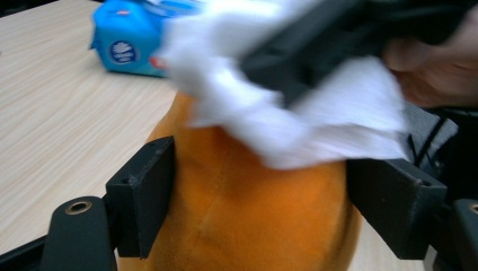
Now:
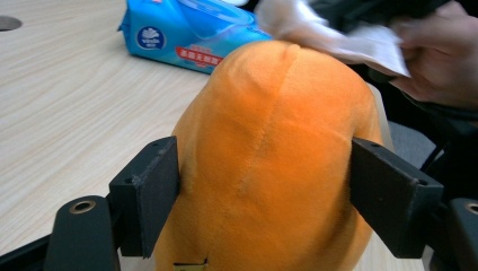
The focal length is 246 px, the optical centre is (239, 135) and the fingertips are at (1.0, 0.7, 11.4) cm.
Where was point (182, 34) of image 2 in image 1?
[153, 44]
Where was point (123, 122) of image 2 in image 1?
[98, 145]
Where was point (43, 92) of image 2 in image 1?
[18, 123]
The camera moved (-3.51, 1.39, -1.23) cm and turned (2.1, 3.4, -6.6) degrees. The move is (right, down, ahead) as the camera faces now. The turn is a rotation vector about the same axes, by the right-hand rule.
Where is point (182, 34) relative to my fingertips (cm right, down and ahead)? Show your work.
Match in image 1: (153, 44)
Lens distortion: small
Corrected for the turn = (153, 44) rotated by (-2.1, -3.4, 6.6) degrees = (148, 42)
Parallax in x = 148 - 182 = -34 px
Pixels from centre = 148 - 239 = -91 px
Depth = (focal length * move right - pixels from centre * move ahead) / parallax = (246 * (-3.51) - (-91) * (-1.23)) / (-34) = (-863.46 - 111.93) / (-34) = -975.39 / (-34) = 28.7 cm
Right of the camera = (x - centre x) * depth / focal length = (182 - 239) * 28.7 / 246 = -6.6 cm
Down from the camera = (y - centre y) * depth / focal length = (34 - 135) * 28.7 / 246 = -11.8 cm
From the fingertips = (right, down, depth) - fingertips = (-6.6, -11.8, 28.7) - (1.0, 0.7, 11.4) = (-7.6, -12.5, 17.3) cm
Would the fingertips close on that exact spot? no
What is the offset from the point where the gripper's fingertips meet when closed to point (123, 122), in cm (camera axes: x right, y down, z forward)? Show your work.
Match in image 1: (98, 145)
Lens distortion: small
Corrected for the turn = (98, 145) rotated by (-2.1, -3.4, 6.6) degrees = (77, 137)
Parallax in x = 77 - 123 = -46 px
Pixels from centre = 77 - 239 = -162 px
Depth = (focal length * move right - pixels from centre * move ahead) / parallax = (246 * (-3.51) - (-162) * (-1.23)) / (-46) = (-863.46 - 199.26) / (-46) = -1062.72 / (-46) = 23.1 cm
Right of the camera = (x - centre x) * depth / focal length = (123 - 239) * 23.1 / 246 = -10.9 cm
Down from the camera = (y - centre y) * depth / focal length = (122 - 135) * 23.1 / 246 = -1.2 cm
From the fingertips = (right, down, depth) - fingertips = (-10.9, -1.2, 23.1) - (1.0, 0.7, 11.4) = (-11.9, -1.9, 11.7) cm
Would the fingertips close on that exact spot? no
